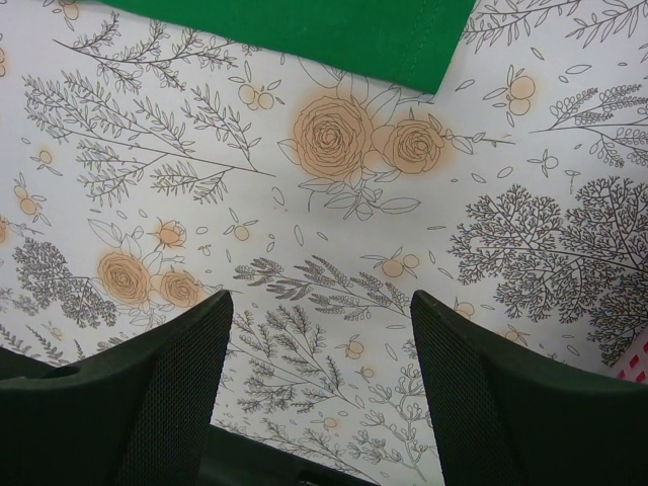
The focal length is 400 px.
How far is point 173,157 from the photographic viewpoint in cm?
22.4

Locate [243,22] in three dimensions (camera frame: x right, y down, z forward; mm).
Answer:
(-38, -106, 186)

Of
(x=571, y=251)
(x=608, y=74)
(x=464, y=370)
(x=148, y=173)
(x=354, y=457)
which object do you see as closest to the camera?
(x=464, y=370)

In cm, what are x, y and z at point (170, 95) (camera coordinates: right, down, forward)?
(-8.2, -8.1, 21.0)

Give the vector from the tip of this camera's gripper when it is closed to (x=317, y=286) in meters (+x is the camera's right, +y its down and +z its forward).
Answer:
(-0.003, 0.004, 0.087)

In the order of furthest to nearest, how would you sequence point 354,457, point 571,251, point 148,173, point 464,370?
point 354,457
point 148,173
point 571,251
point 464,370

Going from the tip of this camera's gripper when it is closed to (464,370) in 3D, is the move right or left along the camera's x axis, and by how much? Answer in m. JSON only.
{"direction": "right", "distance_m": 0.034}

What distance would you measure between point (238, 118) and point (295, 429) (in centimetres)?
21.8

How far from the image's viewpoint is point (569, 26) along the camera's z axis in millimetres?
161

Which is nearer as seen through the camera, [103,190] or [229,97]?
[229,97]

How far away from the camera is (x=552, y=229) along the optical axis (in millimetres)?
194

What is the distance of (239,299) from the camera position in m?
0.253

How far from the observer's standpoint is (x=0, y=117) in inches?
9.38

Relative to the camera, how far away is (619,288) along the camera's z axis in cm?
19.8

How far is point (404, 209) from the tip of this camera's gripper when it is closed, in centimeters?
8.2

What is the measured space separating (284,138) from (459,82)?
8.8cm

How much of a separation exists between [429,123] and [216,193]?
122 mm

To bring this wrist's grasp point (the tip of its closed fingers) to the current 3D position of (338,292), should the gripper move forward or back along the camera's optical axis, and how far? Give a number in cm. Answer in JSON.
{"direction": "forward", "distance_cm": 8.6}

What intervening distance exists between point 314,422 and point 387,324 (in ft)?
0.332

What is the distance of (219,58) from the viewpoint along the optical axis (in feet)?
0.645

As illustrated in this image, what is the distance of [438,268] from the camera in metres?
0.216

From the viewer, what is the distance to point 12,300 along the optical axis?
0.300 metres

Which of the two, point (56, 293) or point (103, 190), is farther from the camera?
point (56, 293)

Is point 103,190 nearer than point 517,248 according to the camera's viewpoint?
No

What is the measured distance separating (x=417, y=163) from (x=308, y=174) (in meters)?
0.056

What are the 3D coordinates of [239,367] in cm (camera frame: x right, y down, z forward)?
(-5.9, 8.3, 27.6)

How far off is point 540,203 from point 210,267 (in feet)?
0.616
